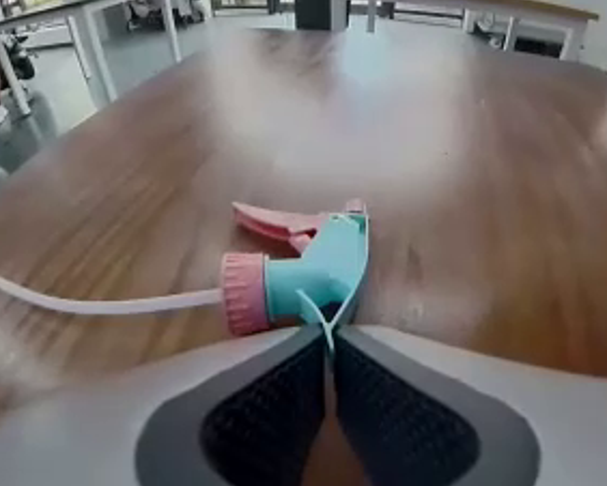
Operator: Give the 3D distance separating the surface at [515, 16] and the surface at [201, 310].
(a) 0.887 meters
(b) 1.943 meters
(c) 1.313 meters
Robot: c
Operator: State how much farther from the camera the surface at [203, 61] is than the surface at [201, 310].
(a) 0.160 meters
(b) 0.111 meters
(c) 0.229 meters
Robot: c
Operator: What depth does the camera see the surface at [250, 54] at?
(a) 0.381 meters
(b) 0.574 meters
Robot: a
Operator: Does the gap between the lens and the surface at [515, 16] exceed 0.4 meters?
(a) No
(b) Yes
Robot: b
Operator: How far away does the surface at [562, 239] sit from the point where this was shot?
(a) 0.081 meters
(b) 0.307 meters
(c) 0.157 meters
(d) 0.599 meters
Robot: c
